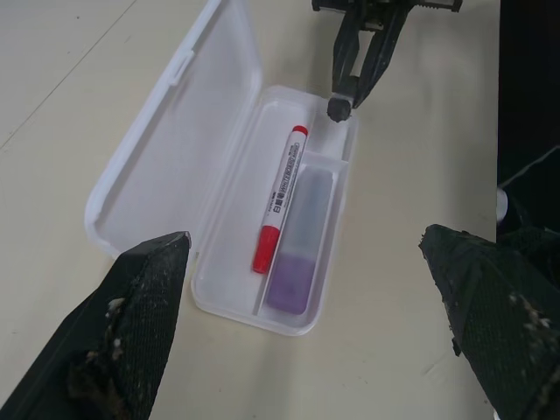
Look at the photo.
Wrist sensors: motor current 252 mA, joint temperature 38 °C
**Question:** Find the depth of the slim white-barrelled red marker at (279, 200). I need it in centimeters. Reply in plain English.
**Answer:** The slim white-barrelled red marker at (279, 200) sits 25.0 centimeters from the camera.

**Question:** How far apart are the slim white-barrelled red marker at (279, 200) and the surface at (158, 186) in real space, point to point? I need it in centimeters. Reply in plain English.
**Answer:** As the crow flies, the slim white-barrelled red marker at (279, 200) to the surface at (158, 186) is 9.2 centimeters.

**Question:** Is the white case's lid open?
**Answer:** Yes, it's open.

**Question:** If I'm looking through this camera, how far away is the surface at (147, 276)? I need it in centimeters. Reply in plain English.
**Answer:** The range from the camera to the surface at (147, 276) is 7.3 centimeters.

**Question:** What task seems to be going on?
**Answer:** The robot seems to be putting items into or taking them out of a pencil case.

**Question:** Which is nearer to the camera, would you say: the surface at (402, 115) or the surface at (141, 280)? Reply in plain English.
**Answer:** Looking at the surface at (402, 115) and the surface at (141, 280), what sits nearer the lens is the surface at (141, 280).

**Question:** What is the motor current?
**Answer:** 252 mA

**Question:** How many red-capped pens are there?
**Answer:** One

